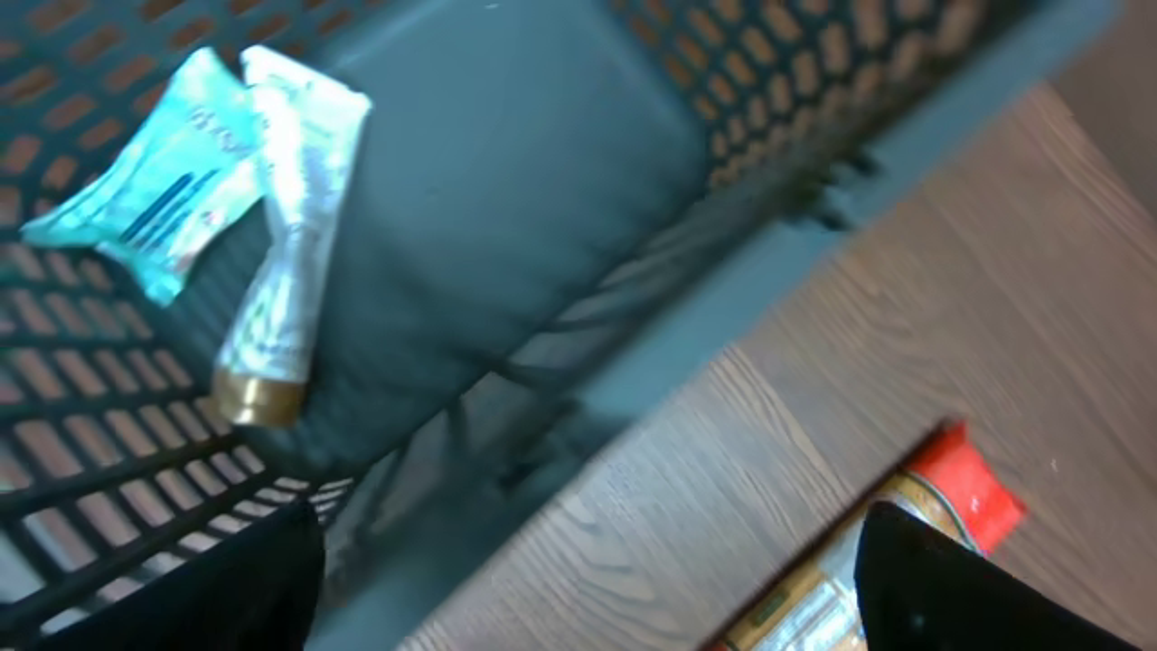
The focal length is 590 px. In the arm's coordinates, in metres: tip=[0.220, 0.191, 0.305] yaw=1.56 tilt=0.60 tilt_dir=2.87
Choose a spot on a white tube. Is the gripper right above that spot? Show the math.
White tube: at (290, 199)
Where the gripper would land: (546, 496)
Offset right in the picture ≈ -0.119 m
Offset up in the picture ≈ 0.129 m
Picture right, in the arm's axes = (cos(yaw), sin(yaw)) = (cos(1.56), sin(1.56)) = (0.011, 1.000)
Picture up, in the arm's axes = (-sin(yaw), cos(yaw)) = (-1.000, 0.011)
Move = offset right × picture right + offset up × picture up = -0.119 × (0.011, 1.000) + 0.129 × (-1.000, 0.011) = (-0.130, -0.118) m
New position = tip + move = (0.220, 0.191) + (-0.130, -0.118) = (0.090, 0.073) m
Distance to move = √((-0.130)² + (-0.118)²) = 0.176 m
Lined up (within 0.02 m)? 0.176 ≥ 0.02, so no
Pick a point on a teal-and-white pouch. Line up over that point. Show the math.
Teal-and-white pouch: at (156, 163)
Where the gripper would land: (546, 496)
Offset right in the picture ≈ -0.189 m
Offset up in the picture ≈ 0.145 m
Picture right, in the arm's axes = (cos(yaw), sin(yaw)) = (cos(1.56), sin(1.56)) = (0.011, 1.000)
Picture up, in the arm's axes = (-sin(yaw), cos(yaw)) = (-1.000, 0.011)
Move = offset right × picture right + offset up × picture up = -0.189 × (0.011, 1.000) + 0.145 × (-1.000, 0.011) = (-0.147, -0.187) m
New position = tip + move = (0.220, 0.191) + (-0.147, -0.187) = (0.073, 0.004) m
Distance to move = √((-0.147)² + (-0.187)²) = 0.238 m
Lined up to begin with (within 0.02 m)? 0.238 ≥ 0.02, so no
